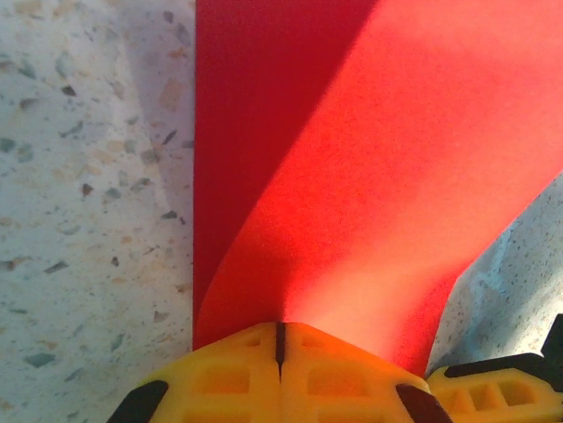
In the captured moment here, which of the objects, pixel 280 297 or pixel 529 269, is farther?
pixel 529 269

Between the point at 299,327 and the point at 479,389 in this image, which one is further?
the point at 479,389

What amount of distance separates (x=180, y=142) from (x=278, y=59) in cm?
2.4

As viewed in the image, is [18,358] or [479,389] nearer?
[18,358]

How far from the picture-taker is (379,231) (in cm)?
10.0

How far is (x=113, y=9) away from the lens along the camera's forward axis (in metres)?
0.05

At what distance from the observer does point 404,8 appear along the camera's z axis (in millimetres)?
76

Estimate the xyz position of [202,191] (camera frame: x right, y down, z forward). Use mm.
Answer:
(-16, -4, 70)

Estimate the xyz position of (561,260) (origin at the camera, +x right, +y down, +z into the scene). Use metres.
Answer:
(0.162, 0.028, 0.209)

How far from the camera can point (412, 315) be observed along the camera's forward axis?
0.409 feet

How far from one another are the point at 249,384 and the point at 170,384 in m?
0.01

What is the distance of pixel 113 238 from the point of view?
6.4 centimetres

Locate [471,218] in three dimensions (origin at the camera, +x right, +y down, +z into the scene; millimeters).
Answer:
(65, 3, 124)

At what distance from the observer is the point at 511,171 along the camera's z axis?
0.12m

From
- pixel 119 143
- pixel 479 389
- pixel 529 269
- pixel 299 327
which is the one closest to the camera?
pixel 119 143

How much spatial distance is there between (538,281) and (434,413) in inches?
7.27

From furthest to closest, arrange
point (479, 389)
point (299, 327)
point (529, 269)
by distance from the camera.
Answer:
point (529, 269)
point (479, 389)
point (299, 327)

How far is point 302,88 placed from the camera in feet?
0.24

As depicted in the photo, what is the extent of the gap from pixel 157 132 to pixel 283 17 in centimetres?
3.1

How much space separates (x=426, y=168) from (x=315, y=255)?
0.04 m

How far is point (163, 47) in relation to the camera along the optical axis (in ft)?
0.20

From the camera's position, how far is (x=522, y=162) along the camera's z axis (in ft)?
0.41
